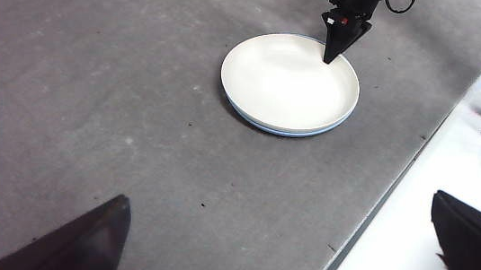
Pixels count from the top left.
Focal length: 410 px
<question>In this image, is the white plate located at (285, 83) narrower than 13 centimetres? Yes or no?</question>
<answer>No.</answer>
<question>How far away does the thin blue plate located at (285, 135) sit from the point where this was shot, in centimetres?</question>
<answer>55.7 centimetres.</answer>
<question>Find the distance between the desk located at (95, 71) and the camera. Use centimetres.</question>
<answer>60.4 centimetres.</answer>
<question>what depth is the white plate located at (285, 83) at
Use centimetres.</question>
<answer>61.3 centimetres.</answer>
